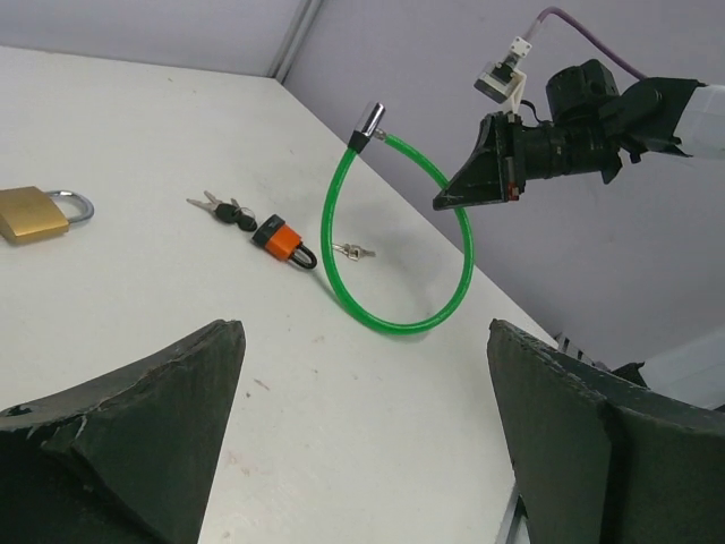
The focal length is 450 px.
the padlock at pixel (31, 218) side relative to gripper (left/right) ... left
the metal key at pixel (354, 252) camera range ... 570 mm
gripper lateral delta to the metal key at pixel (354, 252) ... left 16 mm
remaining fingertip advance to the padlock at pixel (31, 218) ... 161 mm
